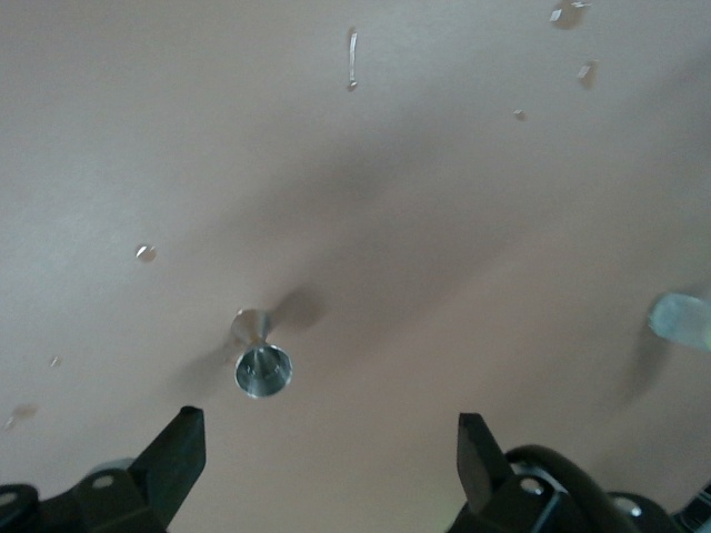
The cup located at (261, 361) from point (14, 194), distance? 266 mm
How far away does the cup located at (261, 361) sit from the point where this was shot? 365 mm
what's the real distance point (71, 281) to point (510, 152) 506 mm
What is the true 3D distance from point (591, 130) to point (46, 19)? 613 mm
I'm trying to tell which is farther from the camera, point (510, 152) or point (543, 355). Point (543, 355)
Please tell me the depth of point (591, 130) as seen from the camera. 571 mm
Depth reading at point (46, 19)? 363 mm
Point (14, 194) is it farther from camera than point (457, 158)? No
